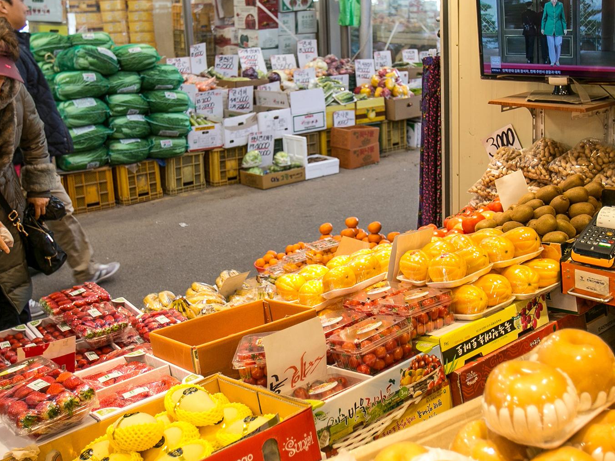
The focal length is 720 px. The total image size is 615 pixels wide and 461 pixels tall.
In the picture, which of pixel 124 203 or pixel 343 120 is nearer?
pixel 124 203

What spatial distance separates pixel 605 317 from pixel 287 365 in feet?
5.63

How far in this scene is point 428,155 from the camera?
190 inches

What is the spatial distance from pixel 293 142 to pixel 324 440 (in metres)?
6.28

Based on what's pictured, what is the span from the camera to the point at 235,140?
7.88 metres

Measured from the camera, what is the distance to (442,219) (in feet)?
16.0

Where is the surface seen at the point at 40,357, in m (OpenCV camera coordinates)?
(-0.89, 0.42, 2.41)

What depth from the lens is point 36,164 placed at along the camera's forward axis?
3433 mm

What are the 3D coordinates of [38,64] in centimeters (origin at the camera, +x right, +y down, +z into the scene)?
(-258, -160, 691)

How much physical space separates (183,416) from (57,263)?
1908 millimetres

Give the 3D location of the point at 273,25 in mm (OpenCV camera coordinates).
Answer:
(-471, -2827, 9944)

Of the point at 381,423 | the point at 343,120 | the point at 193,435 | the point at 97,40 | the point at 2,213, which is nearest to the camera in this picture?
the point at 193,435

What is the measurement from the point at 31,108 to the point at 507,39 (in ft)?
8.20

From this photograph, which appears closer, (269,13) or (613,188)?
(613,188)

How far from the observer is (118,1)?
872cm

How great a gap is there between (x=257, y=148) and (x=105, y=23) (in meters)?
2.53

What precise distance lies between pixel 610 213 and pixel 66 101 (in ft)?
17.3

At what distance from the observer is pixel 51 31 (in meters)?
7.70

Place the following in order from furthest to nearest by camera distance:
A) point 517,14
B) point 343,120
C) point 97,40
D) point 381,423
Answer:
point 343,120
point 97,40
point 517,14
point 381,423

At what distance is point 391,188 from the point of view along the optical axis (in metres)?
7.53

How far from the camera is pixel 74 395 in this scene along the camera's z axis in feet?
6.61

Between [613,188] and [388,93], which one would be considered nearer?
[613,188]

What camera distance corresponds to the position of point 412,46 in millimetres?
11487
